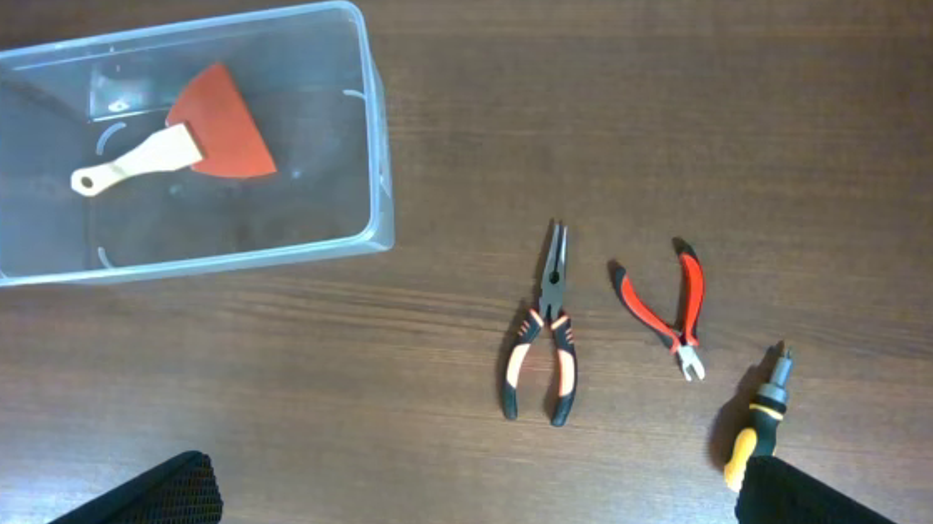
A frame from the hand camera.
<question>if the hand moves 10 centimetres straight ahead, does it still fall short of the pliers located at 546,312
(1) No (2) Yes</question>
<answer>2</answer>
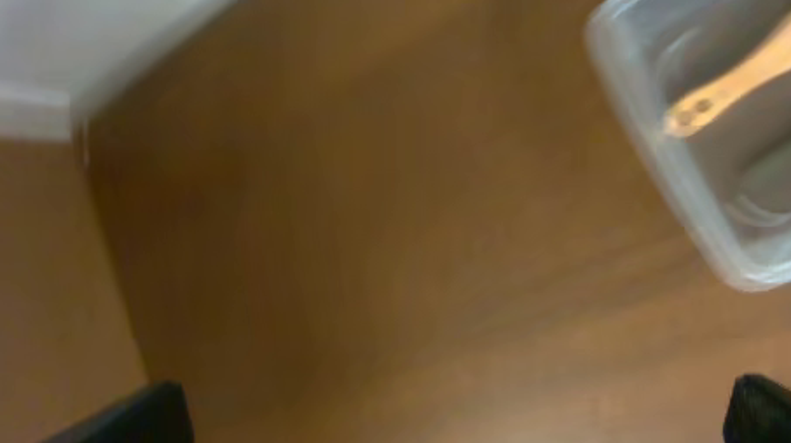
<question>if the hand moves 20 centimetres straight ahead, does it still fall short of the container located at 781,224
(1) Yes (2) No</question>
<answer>1</answer>
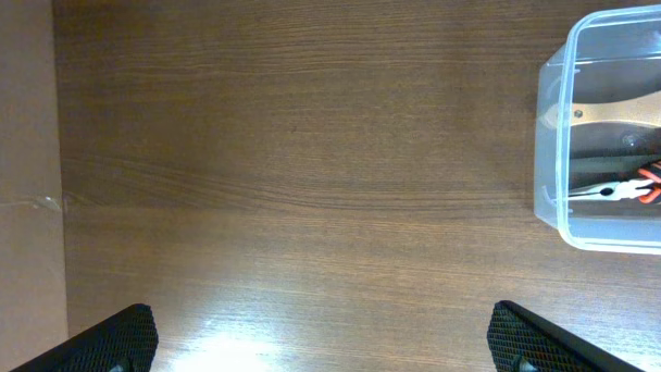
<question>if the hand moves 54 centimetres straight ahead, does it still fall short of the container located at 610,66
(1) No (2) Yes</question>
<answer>1</answer>
